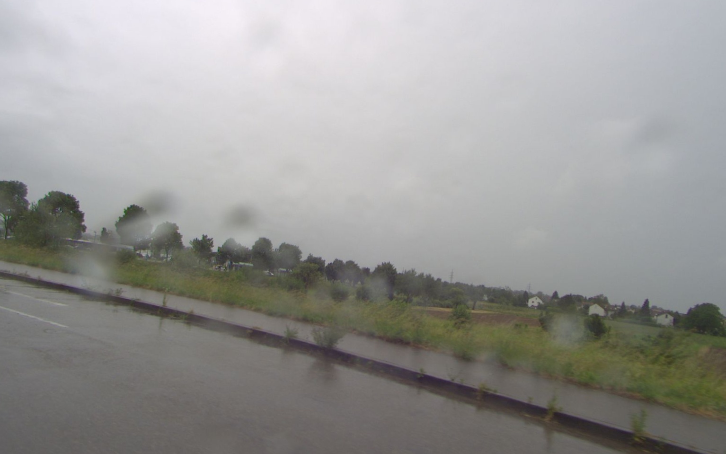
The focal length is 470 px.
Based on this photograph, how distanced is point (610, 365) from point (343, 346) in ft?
17.1

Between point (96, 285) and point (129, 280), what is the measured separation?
3.69 ft

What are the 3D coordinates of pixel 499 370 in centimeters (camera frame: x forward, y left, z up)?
(854, -252, -256)

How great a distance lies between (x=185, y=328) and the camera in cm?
1046

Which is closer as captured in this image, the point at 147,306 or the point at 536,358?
the point at 536,358

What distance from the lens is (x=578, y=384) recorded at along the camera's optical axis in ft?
25.9

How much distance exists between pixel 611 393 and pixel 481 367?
2170 millimetres

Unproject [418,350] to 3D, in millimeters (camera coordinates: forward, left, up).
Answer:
(9726, -1176, -2503)

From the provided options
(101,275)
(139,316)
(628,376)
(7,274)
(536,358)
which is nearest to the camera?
(628,376)

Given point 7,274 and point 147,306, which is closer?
point 147,306

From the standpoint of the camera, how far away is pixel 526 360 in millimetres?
9081

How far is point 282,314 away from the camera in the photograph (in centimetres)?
1208

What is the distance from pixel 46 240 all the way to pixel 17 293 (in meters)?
52.3

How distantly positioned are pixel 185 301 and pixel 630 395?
1116 centimetres

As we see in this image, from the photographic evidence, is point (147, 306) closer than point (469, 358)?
No

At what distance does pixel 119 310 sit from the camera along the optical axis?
1114cm

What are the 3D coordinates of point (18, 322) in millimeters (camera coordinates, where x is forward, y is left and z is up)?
(7757, 5876, -1558)

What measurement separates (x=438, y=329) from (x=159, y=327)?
6237 mm

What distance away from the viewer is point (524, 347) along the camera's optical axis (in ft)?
32.9

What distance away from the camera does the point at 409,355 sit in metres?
9.25

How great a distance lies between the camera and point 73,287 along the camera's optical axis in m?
13.4

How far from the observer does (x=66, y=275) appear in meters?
16.0

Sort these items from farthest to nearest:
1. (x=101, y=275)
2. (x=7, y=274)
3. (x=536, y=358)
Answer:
(x=101, y=275) > (x=7, y=274) > (x=536, y=358)
